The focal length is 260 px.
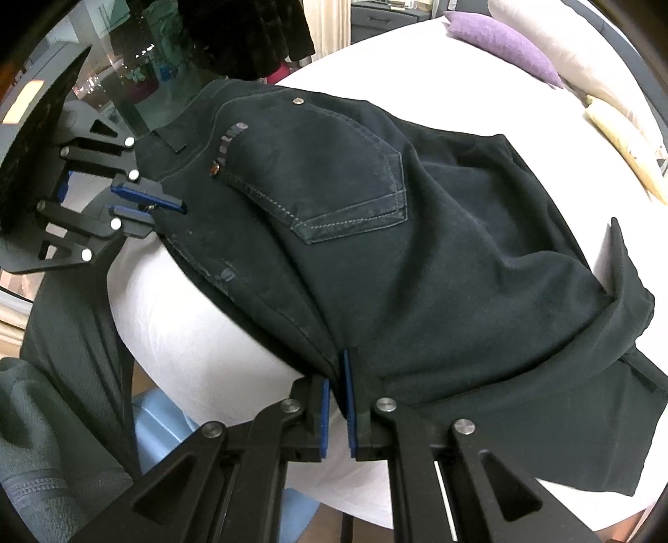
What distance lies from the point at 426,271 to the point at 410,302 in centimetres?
1.9

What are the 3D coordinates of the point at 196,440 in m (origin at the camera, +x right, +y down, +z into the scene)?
(-0.041, 0.044, 0.059)

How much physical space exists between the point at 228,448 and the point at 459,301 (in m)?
0.130

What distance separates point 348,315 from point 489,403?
0.333 feet

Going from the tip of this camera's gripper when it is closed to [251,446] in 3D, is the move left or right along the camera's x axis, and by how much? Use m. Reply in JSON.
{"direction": "left", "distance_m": 0.024}

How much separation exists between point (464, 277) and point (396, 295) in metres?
0.043

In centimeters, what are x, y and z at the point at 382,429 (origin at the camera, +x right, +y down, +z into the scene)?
(1.5, 4.4, 7.3)

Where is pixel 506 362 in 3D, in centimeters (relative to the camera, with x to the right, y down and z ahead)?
(10.4, 4.4, 12.6)

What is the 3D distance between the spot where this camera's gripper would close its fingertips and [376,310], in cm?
3.4

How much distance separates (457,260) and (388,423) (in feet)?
0.341

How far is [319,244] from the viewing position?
14.0cm

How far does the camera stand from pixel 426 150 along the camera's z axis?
0.186 metres

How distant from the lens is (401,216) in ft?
0.493

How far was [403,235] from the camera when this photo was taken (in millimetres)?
147

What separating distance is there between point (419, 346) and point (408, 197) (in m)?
0.093

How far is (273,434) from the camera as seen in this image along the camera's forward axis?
0.065 metres

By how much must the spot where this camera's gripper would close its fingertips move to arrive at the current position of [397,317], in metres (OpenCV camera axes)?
(0.032, -0.022, 0.005)

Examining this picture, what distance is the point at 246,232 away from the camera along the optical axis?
14.4 centimetres

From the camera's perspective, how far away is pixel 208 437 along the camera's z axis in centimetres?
6.1

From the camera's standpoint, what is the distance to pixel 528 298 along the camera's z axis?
0.131 m

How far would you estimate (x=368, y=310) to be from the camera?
13.5 cm

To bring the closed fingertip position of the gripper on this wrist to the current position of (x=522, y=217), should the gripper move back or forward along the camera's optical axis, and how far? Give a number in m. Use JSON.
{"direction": "forward", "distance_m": 0.034}
